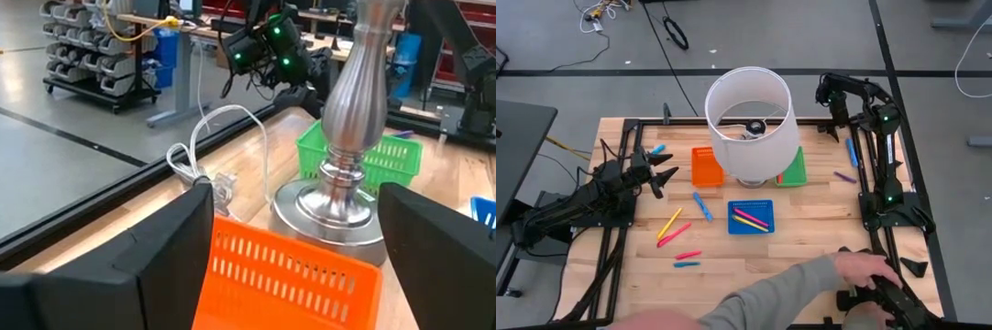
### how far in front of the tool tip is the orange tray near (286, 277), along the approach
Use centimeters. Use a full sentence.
Only counting the approach direction, the orange tray near (286, 277) is forward of the fingertip plane by 14.3cm.

